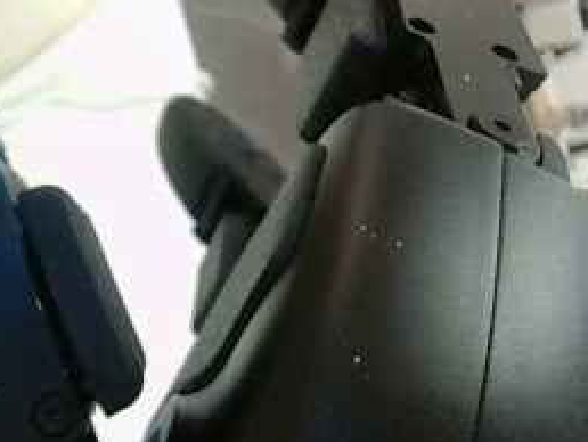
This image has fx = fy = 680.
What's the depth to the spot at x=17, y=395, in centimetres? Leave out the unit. 6
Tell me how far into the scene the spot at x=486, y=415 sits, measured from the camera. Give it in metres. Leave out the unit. 0.06
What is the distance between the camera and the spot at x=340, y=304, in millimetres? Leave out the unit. 64
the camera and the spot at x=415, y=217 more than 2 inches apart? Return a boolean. true
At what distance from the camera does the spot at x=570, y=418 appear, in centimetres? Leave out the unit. 7
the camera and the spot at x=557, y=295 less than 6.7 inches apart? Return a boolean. true
